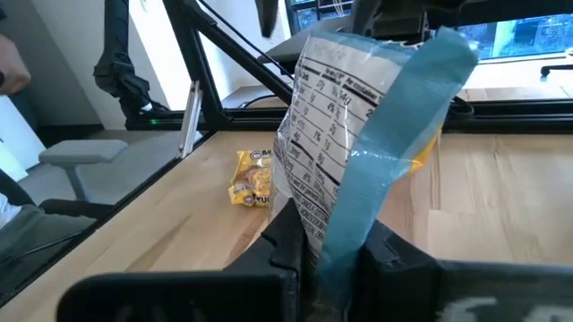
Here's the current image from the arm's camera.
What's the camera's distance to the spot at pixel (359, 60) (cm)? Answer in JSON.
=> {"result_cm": 7}
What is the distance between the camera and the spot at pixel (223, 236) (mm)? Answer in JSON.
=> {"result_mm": 333}
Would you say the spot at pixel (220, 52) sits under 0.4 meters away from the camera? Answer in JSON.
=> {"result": false}
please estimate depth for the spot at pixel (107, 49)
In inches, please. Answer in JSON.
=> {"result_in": 26}
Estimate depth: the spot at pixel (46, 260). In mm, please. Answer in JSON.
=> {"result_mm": 353}
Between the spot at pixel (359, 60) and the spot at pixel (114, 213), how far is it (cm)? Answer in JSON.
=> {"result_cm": 45}
